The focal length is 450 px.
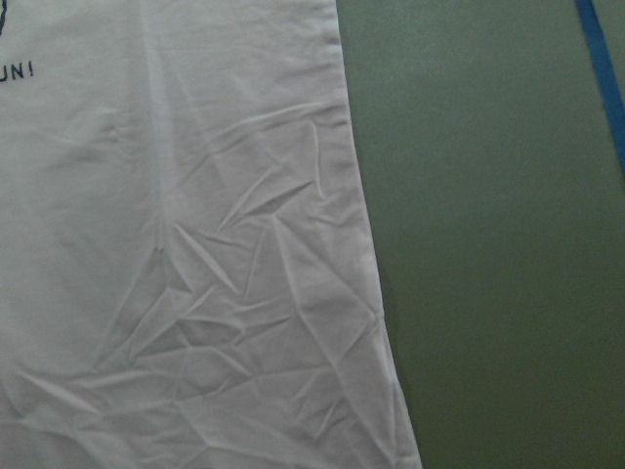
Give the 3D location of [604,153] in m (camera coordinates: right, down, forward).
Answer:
(0.153, -0.042, 0.236)

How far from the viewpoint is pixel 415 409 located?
0.738ft

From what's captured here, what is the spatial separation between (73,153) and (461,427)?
0.846ft

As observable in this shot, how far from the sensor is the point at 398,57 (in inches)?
10.07

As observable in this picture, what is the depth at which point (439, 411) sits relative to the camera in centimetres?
22.4

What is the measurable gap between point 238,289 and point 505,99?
7.01 inches

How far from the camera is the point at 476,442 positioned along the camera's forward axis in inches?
8.65

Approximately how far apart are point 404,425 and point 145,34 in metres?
0.264

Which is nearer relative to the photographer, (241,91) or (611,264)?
(611,264)

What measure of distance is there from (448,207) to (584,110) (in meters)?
0.090

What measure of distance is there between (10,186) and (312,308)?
0.191 m

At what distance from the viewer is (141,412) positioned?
0.236m

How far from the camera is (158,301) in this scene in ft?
0.805

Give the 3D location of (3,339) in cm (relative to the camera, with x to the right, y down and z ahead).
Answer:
(-17.2, 5.9, 24.9)

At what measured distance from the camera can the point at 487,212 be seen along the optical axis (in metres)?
0.237

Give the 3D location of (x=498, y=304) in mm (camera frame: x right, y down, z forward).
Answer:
(94, 36, 229)

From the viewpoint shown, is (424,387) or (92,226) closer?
(424,387)

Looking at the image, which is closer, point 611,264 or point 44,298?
point 611,264

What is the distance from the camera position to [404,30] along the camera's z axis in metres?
0.258

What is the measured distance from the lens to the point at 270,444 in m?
0.228
